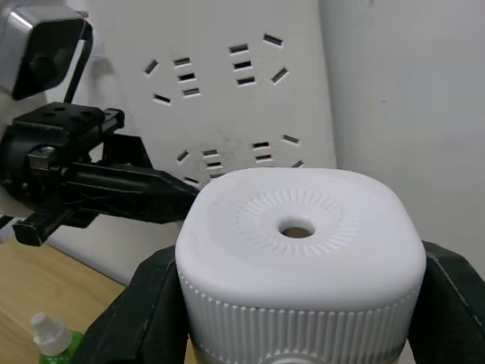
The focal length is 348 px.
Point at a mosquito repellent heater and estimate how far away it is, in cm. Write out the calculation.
Pixel: (296, 277)
Edges: (181, 289), (418, 294)
Apparent size = √((418 − 181)² + (294 − 289)²) = 237 px
Actual size ≈ 4.9 cm
Distance = focal length × actual size ÷ apparent size = 348 × 4.9 ÷ 237 = 7.2 cm
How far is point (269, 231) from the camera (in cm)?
8.1
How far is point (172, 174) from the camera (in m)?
0.168
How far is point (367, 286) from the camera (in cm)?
6.5
